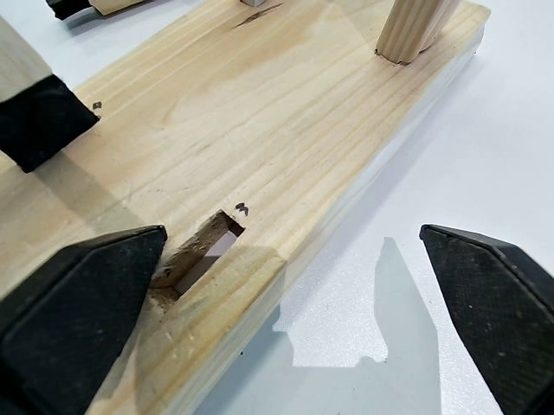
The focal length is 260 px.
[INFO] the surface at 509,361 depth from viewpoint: 0.061 m
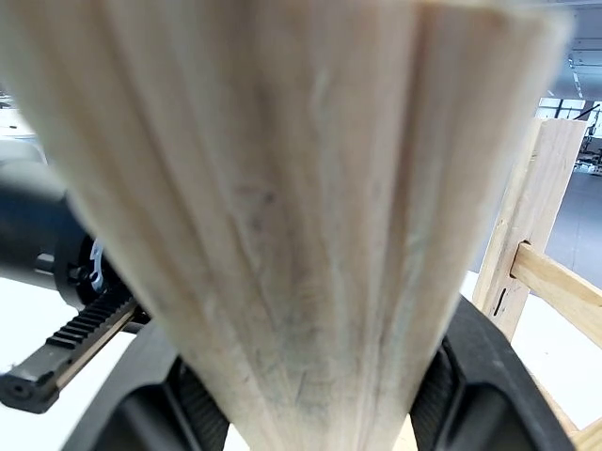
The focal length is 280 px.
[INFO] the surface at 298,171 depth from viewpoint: 0.042 m
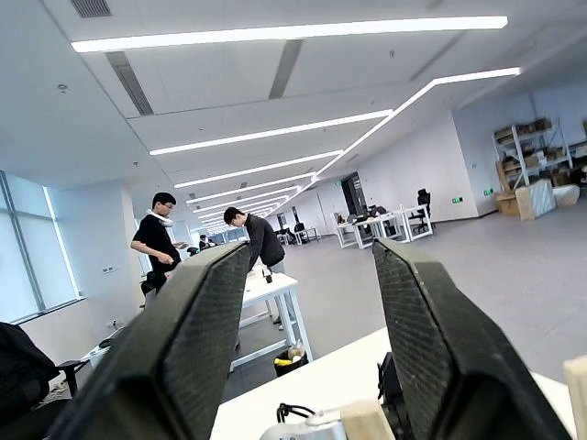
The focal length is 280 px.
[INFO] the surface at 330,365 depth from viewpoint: 0.779 m
